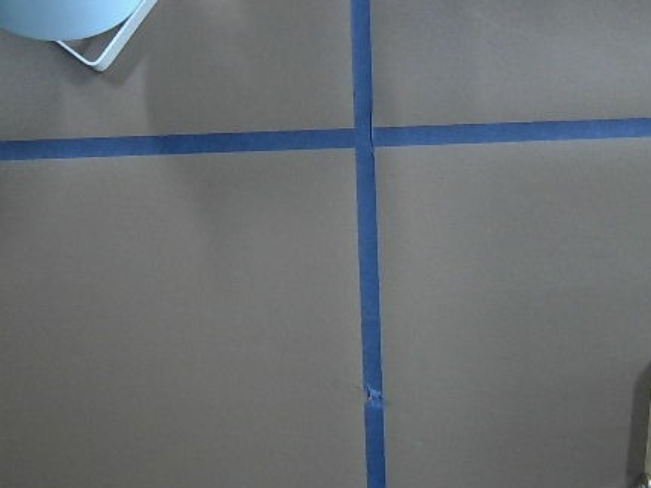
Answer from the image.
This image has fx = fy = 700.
**Question:** Tell me how far into the scene the spot at column 186, row 432 sits, measured from the camera. (Unit: inches) A rough figure will do. Answer in a sentence.
**Answer:** That's 14 in.

**Question:** I'm checking: the spot at column 53, row 319 further than 6 in from the camera? Answer yes or no.
**Answer:** Yes.

**Question:** need distance the spot at column 568, row 438 to the spot at column 77, row 114
(Unit: inches) A rough figure will do. Answer in a sentence.
**Answer:** It's about 12 in.

**Question:** How far are the spot at column 53, row 319 and the spot at column 284, row 212 from each other, in inches? A rough figure will do. Answer in a sentence.
**Answer:** I'd say 5 in.

**Question:** what depth is the spot at column 77, row 114 at
(Unit: inches) A rough figure will do. Tell me briefly.
**Answer:** Depth: 14 in.

**Question:** Along the viewing direction, how far away is the spot at column 234, row 450, in inches? A rough figure will do. Tell me briefly.
**Answer:** Approximately 14 in.

**Question:** From the viewpoint of this shot, is the spot at column 568, row 438 under 30 in away? Answer yes or no.
**Answer:** Yes.

**Question:** Taking depth into account, what's the distance between the spot at column 481, row 177 and the spot at column 186, row 432, in inches? A rough figure will do. Answer in a sentence.
**Answer:** That's roughly 8 in.

